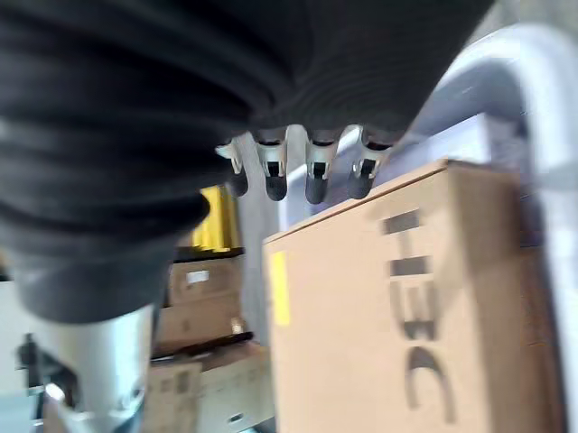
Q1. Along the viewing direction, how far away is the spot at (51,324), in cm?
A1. ~9.6 centimetres

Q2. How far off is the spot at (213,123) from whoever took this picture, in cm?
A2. ~6.4 centimetres

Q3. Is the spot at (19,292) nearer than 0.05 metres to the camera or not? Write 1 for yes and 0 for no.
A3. 0

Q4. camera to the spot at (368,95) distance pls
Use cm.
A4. ~7.0 centimetres

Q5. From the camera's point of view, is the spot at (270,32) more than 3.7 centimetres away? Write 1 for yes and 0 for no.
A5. 1

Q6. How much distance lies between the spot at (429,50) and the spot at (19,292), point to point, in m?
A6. ~0.131 metres

